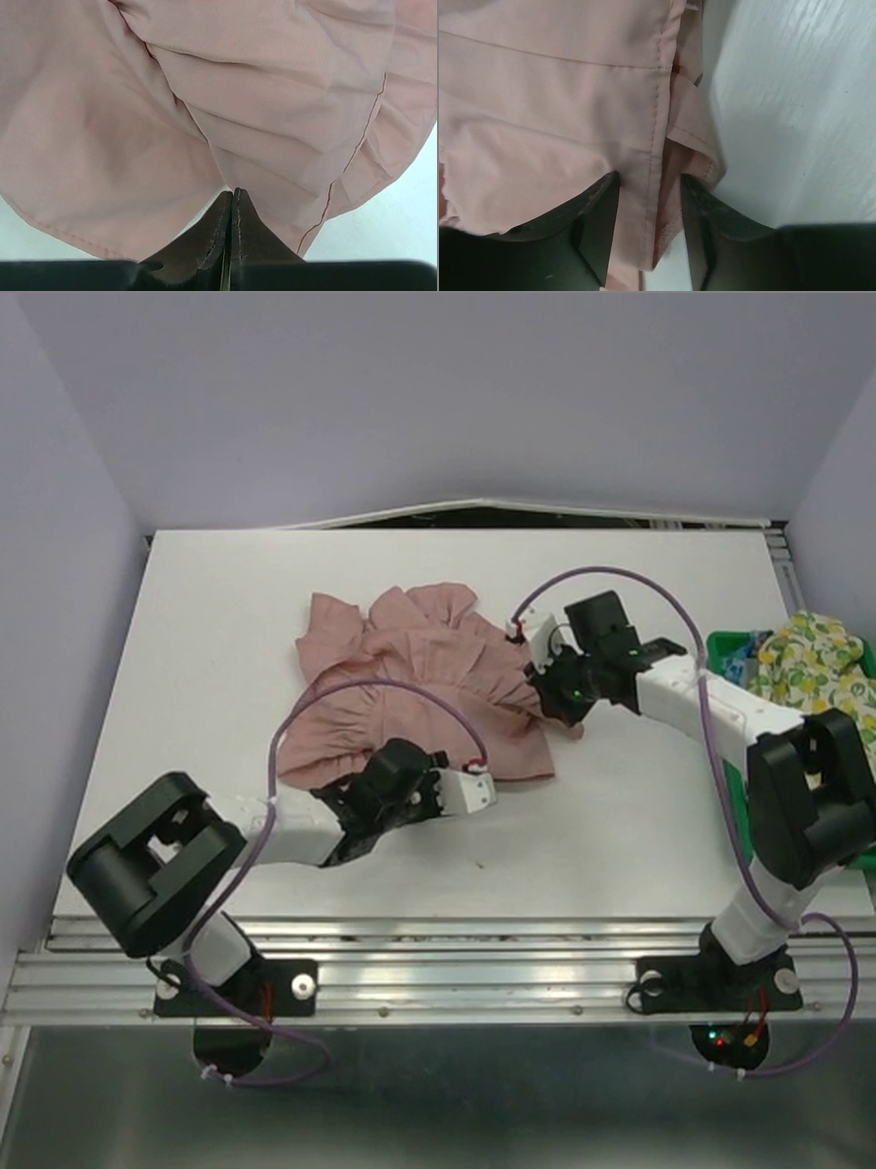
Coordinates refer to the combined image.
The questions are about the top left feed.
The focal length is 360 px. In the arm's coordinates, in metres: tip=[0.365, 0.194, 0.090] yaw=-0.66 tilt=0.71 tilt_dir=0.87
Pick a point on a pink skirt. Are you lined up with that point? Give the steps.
Pink skirt: pixel (255, 68)
Going straight down, the gripper lands at: (234, 188)
Gap right in the picture ≈ 0.009 m
Gap up in the picture ≈ 0.052 m
Picture right, in the arm's axes = (cos(yaw), sin(yaw)) = (cos(-0.66), sin(-0.66)) = (0.790, -0.613)
Picture up, in the arm's axes = (-sin(yaw), cos(yaw)) = (0.613, 0.790)
Move = gap right × picture right + gap up × picture up = 0.009 × (0.790, -0.613) + 0.052 × (0.613, 0.790) = (0.039, 0.036) m
Goal = tip + move = (0.365, 0.194) + (0.039, 0.036) = (0.404, 0.230) m
Length of the move = √(0.039² + 0.036²) = 0.053 m
Lined up (within 0.02 m)? 0.053 ≥ 0.02, so no
